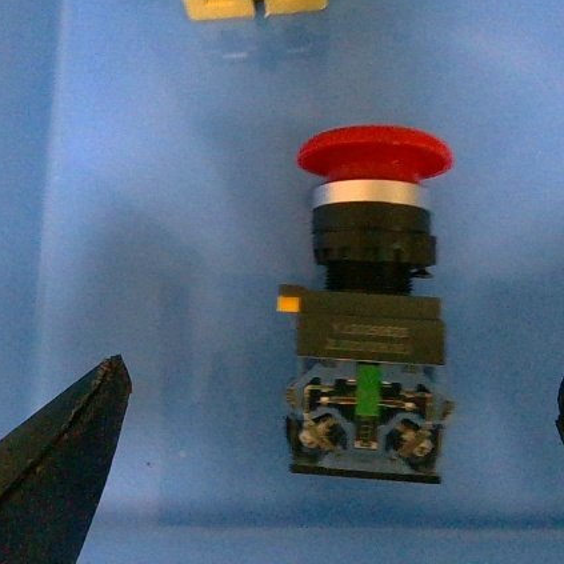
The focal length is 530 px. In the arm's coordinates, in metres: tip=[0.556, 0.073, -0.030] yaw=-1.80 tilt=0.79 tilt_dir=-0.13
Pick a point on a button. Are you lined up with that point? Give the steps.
Button: pixel (370, 311)
Going straight down, the gripper lands at: (332, 366)
Gap right in the picture ≈ 0.007 m
Gap up in the picture ≈ 0.012 m
Picture right, in the arm's axes = (cos(yaw), sin(yaw)) = (cos(-1.80), sin(-1.80)) = (-0.227, -0.974)
Picture up, in the arm's axes = (-sin(yaw), cos(yaw)) = (0.974, -0.227)
Move = gap right × picture right + gap up × picture up = 0.007 × (-0.227, -0.974) + 0.012 × (0.974, -0.227) = (0.010, -0.010) m
New position = tip + move = (0.556, 0.073) + (0.010, -0.010) = (0.566, 0.063) m
Length of the move = √(0.010² + (-0.010)²) = 0.014 m
Lined up (within 0.02 m)? 0.014 < 0.02, so yes
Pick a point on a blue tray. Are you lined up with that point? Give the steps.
Blue tray: pixel (22, 259)
Going straight down, the gripper lands at: (332, 366)
Gap right in the picture ≈ -0.087 m
Gap up in the picture ≈ 0.029 m
Picture right, in the arm's axes = (cos(yaw), sin(yaw)) = (cos(-1.80), sin(-1.80)) = (-0.227, -0.974)
Picture up, in the arm's axes = (-sin(yaw), cos(yaw)) = (0.974, -0.227)
Move = gap right × picture right + gap up × picture up = -0.087 × (-0.227, -0.974) + 0.029 × (0.974, -0.227) = (0.048, 0.078) m
New position = tip + move = (0.556, 0.073) + (0.048, 0.078) = (0.604, 0.151) m
Length of the move = √(0.048² + 0.078²) = 0.092 m
Lined up (within 0.02 m)? 0.092 ≥ 0.02, so no
